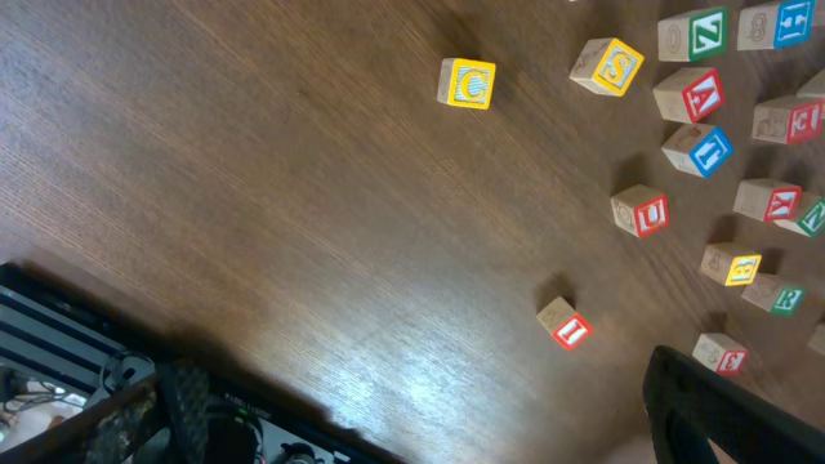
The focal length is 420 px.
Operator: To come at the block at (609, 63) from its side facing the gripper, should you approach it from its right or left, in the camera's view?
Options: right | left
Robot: left
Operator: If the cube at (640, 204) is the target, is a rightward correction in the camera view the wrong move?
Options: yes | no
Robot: no
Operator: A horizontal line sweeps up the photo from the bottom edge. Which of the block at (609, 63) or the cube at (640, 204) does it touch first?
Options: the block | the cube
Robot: the cube
